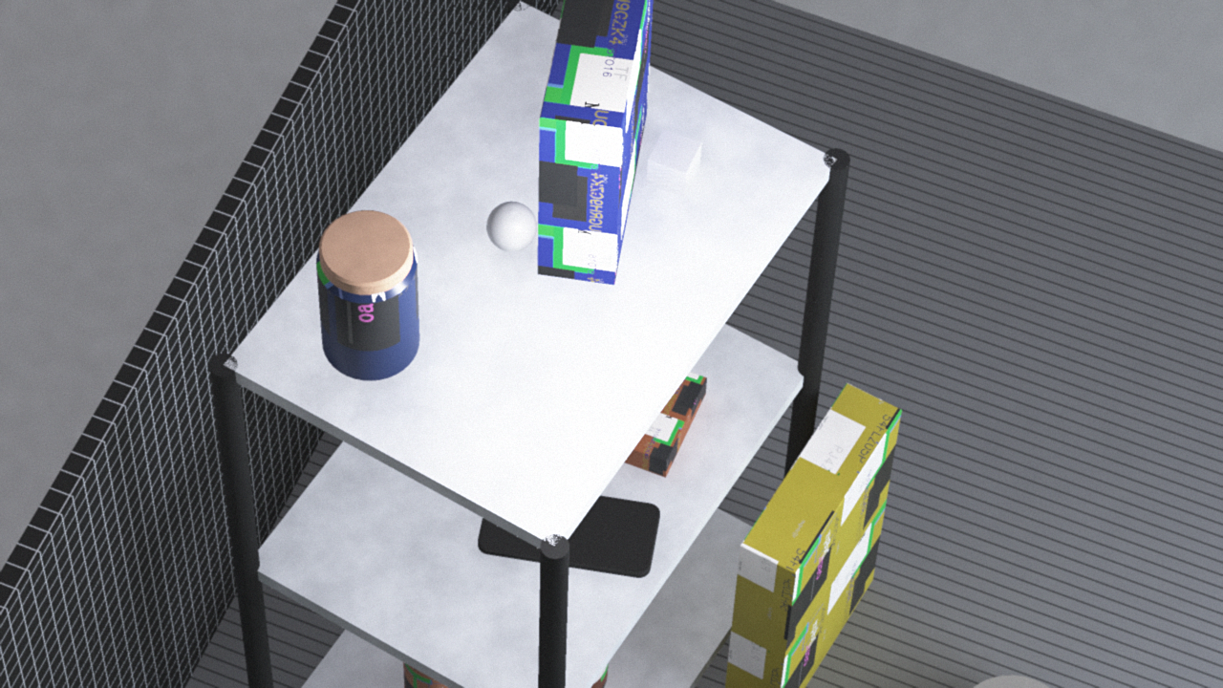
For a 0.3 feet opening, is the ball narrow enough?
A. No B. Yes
B
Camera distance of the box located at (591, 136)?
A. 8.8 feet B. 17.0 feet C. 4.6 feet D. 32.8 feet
A
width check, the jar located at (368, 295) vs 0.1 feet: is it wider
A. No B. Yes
B
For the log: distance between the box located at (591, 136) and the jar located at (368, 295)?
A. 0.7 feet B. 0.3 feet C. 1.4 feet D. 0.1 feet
A
